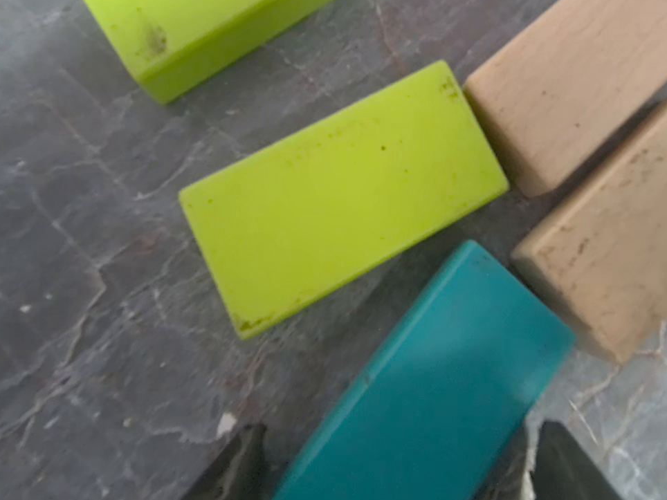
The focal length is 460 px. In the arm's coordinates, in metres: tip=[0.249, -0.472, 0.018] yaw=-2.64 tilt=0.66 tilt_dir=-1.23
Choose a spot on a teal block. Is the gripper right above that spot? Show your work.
Teal block: at (436, 394)
Spot straight below the gripper: (396, 461)
Offset right in the picture ≈ 0.007 m
Offset up in the picture ≈ 0.015 m
Picture right, in the arm's axes = (cos(yaw), sin(yaw)) = (cos(-2.64), sin(-2.64)) = (-0.877, -0.481)
Picture up, in the arm's axes = (-sin(yaw), cos(yaw)) = (0.481, -0.877)
Move = offset right × picture right + offset up × picture up = 0.007 × (-0.877, -0.481) + 0.015 × (0.481, -0.877) = (0.001, -0.017) m
Target = tip + move = (0.249, -0.472) + (0.001, -0.017) = (0.250, -0.489) m
Distance to move = √(0.001² + (-0.017)²) = 0.017 m
Lined up (within 0.02 m)? 0.017 < 0.02, so yes
